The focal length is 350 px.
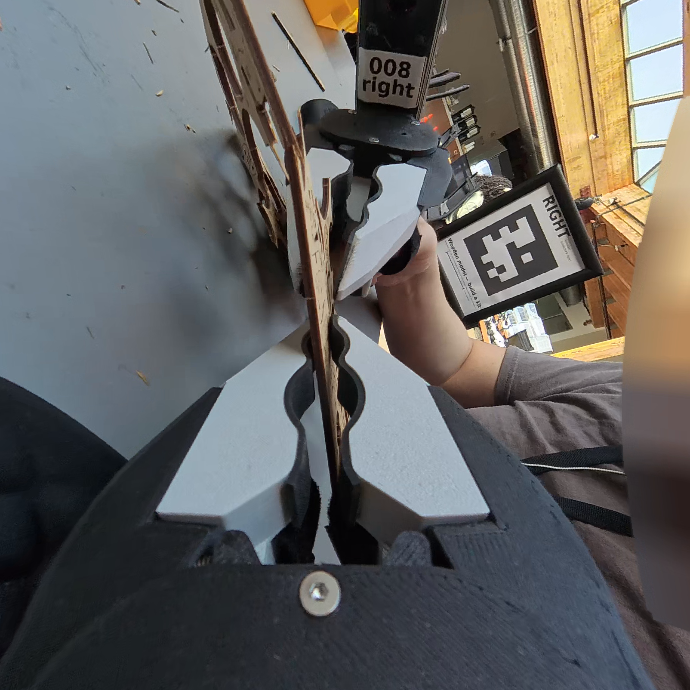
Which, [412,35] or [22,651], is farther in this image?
[412,35]

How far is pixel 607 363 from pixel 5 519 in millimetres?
485

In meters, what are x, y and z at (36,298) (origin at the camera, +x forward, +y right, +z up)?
(0.097, -0.090, 0.013)

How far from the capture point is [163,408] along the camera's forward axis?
4.81 inches

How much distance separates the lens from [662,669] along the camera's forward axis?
21.4 cm

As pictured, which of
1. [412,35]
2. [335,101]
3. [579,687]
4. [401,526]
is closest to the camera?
[579,687]

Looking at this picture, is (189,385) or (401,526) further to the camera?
(189,385)

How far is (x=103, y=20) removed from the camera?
15.1 centimetres

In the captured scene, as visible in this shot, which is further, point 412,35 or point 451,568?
point 412,35

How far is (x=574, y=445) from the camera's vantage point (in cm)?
31.7

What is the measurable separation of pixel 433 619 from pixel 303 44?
0.531 metres

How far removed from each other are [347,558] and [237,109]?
0.191m

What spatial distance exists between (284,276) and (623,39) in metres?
7.760

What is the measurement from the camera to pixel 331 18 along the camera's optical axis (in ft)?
1.606

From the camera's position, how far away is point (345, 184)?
0.613ft

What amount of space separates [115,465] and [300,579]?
0.219 ft

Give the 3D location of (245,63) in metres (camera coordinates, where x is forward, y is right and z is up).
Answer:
(0.099, -0.029, 0.080)

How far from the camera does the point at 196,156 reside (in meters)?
0.180

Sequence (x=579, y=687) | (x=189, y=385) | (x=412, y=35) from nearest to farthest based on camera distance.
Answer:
(x=579, y=687), (x=189, y=385), (x=412, y=35)

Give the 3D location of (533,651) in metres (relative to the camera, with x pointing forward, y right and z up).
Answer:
(0.045, 0.024, -0.039)

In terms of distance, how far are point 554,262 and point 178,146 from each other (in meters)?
0.823

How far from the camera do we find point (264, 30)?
0.316 meters

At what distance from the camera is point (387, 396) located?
9.3cm
